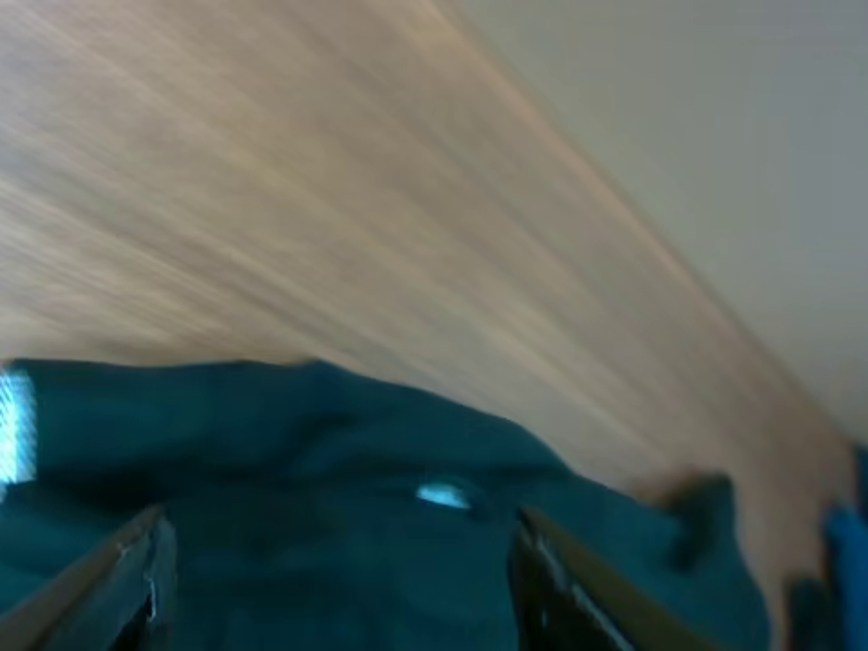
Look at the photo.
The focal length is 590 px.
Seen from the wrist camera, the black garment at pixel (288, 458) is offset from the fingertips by 23 millimeters to the left.
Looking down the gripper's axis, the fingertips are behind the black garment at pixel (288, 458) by 117 millimeters.
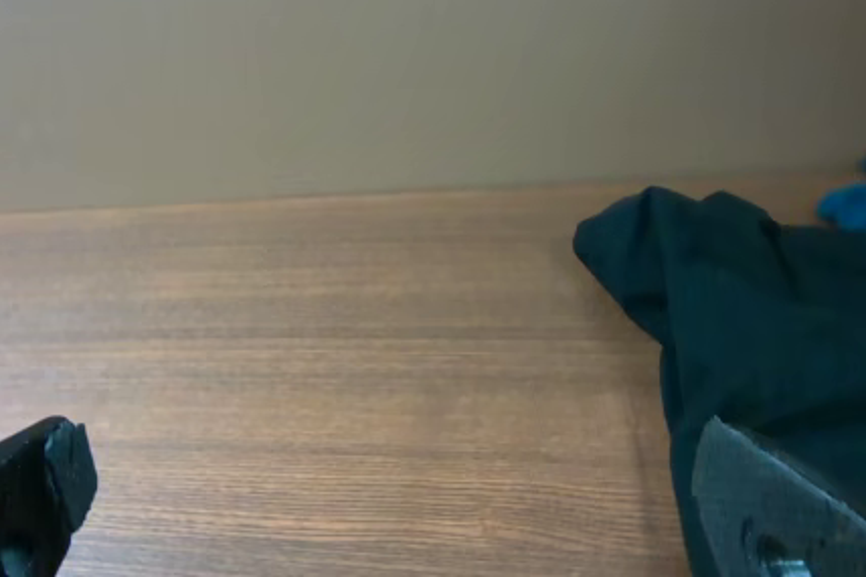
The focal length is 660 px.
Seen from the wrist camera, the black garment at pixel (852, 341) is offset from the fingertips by 235 millimeters to the right.
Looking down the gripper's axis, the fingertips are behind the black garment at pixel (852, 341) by 207 millimeters.
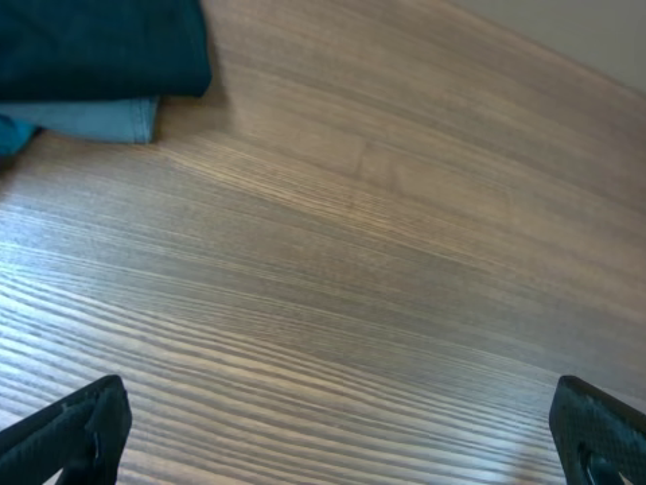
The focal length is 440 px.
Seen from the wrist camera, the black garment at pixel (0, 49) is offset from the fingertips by 206 millimeters to the left.
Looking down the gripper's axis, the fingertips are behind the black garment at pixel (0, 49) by 213 millimeters.
